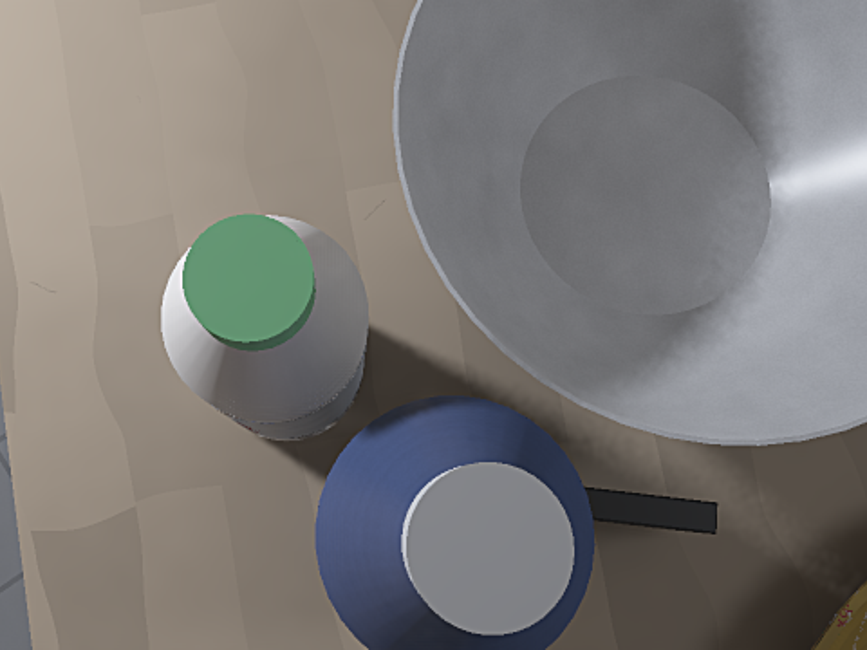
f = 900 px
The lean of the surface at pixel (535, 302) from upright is 43°.
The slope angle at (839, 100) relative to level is 48°.
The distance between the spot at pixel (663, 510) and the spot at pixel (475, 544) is 159 mm.
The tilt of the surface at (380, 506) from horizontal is 60°.
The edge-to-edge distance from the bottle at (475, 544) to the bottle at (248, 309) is 14 mm.
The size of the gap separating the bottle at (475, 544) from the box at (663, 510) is 10 mm.
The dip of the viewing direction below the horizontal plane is 78°.
